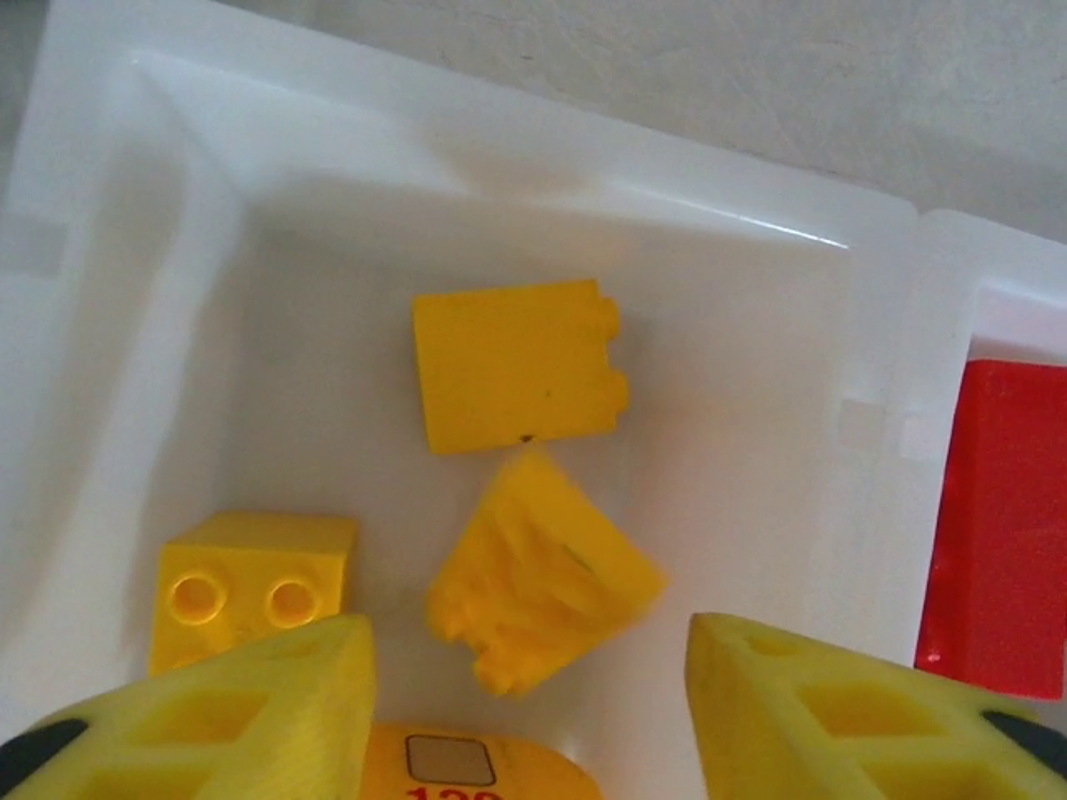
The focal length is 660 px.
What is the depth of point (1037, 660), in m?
0.123
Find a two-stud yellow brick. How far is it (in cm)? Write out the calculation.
Location: (250, 584)
Edges: (156, 604), (355, 537)
Apparent size = sqrt((355 - 156)^2 + (604 - 537)^2) = 210 px
True size ≈ 3.7 cm
Depth = focal length * true size / apparent size = 660 * 3.7 / 210 = 11.6 cm
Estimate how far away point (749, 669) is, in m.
0.072
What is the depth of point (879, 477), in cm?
9.6
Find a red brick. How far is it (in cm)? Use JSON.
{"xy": [1001, 525], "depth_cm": 12.3}
